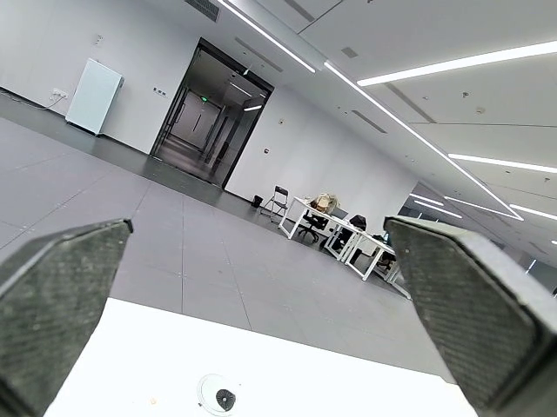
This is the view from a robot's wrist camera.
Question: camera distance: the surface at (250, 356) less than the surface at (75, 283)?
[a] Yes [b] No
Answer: b

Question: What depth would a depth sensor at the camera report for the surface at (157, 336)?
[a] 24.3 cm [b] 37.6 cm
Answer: b

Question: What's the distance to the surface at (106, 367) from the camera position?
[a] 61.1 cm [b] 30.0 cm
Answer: b

